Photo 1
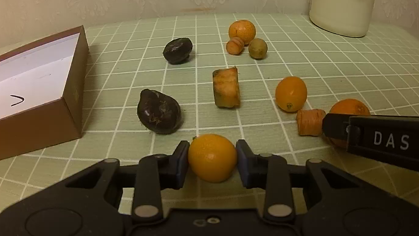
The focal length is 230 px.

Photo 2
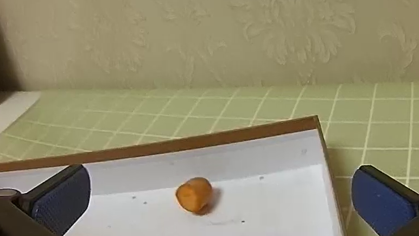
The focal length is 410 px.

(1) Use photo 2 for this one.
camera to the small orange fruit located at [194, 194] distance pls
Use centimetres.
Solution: It's 28.5 cm away.
